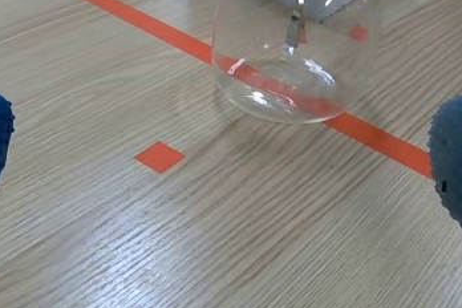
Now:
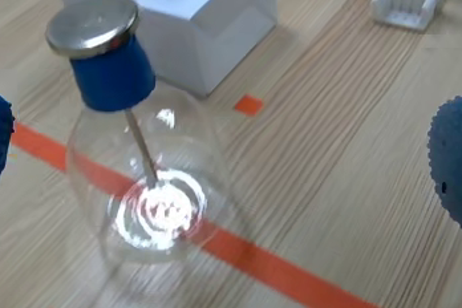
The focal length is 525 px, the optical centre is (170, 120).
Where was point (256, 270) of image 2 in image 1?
[389, 151]
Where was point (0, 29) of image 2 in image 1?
out of view
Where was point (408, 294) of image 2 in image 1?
out of view
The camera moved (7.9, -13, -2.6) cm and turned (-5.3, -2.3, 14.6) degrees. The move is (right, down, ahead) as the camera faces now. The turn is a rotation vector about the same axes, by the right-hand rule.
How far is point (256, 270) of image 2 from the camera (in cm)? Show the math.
In image 1: (389, 151)
Lens distortion: small
With the camera's turn undone = (389, 151) rotated by (5.3, 2.3, -14.6) degrees = (409, 43)
Parallax in y = 43 - 270 = -227 px
Pixels from centre = 43 - 120 = -77 px
Depth = (focal length * move down - pixels from centre * move ahead) / parallax = (525 * (-13) - (-77) * (-2.6)) / (-227) = (-6825 - 200.2) / (-227) = -7025.2 / (-227) = 30.9 cm
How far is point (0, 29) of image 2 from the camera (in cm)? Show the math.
In image 1: out of view, so can't triangulate
Depth by eye ≈ 58.3 cm
